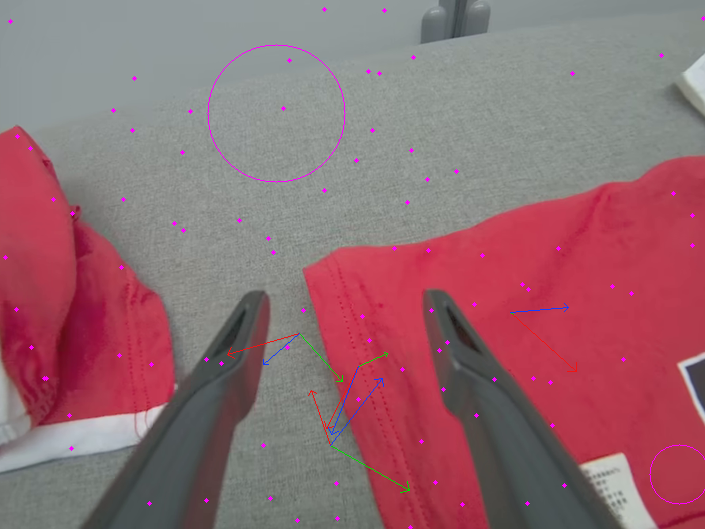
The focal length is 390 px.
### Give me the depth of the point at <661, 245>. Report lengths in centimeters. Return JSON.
{"estimate_cm": 18.8}

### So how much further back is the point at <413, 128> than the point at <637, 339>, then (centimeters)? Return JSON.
{"estimate_cm": 8.9}

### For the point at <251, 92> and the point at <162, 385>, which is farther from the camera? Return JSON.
{"estimate": "point at <251, 92>"}

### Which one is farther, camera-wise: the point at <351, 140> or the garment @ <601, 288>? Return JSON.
{"estimate": "point at <351, 140>"}

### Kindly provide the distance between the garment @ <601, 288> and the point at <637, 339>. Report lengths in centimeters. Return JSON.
{"estimate_cm": 2.6}

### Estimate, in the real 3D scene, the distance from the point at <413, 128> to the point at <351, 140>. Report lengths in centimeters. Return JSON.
{"estimate_cm": 4.2}

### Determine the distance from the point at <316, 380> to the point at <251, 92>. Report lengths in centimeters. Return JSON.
{"estimate_cm": 24.6}

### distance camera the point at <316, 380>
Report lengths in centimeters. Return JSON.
{"estimate_cm": 17.5}

